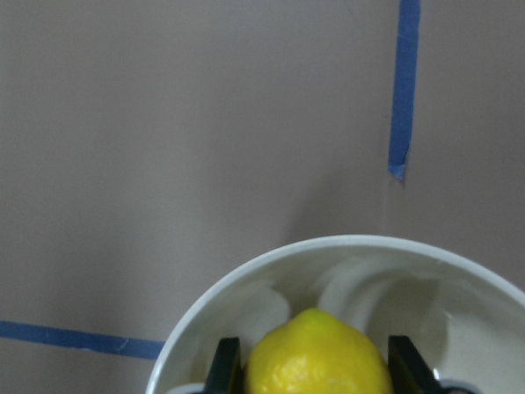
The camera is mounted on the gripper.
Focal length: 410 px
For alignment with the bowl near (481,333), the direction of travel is right.
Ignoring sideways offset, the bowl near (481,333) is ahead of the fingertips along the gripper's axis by 2.5 centimeters.
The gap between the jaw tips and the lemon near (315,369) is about 3.0 centimeters.
